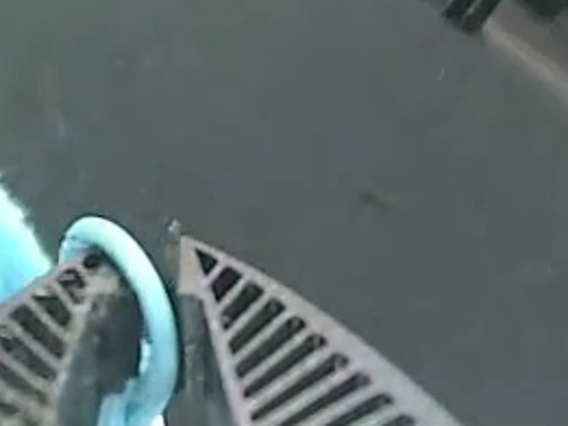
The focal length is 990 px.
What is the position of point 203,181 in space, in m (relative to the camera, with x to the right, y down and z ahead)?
(-0.032, -0.012, 0.396)

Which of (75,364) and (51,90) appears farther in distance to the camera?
(51,90)

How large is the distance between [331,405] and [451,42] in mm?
408

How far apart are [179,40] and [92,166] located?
0.266 feet

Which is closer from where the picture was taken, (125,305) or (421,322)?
(125,305)

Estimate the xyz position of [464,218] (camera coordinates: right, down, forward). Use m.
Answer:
(0.077, 0.002, 0.431)

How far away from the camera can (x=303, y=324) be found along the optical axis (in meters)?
0.115

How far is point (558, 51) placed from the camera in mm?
1528

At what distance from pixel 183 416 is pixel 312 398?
0.815ft

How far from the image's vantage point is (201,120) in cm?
41.1

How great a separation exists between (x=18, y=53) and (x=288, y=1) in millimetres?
136

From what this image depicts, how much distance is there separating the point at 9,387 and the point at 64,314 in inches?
0.78

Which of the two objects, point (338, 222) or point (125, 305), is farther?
point (338, 222)

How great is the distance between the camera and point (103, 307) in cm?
12.5

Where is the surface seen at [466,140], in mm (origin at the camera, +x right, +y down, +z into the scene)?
(83, -34, 456)

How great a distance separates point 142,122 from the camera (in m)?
0.400

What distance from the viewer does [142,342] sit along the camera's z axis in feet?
0.442

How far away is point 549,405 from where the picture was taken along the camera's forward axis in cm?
39.7

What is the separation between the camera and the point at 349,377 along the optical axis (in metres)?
0.105

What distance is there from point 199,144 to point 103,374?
0.284m

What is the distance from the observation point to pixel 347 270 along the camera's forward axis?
397 mm
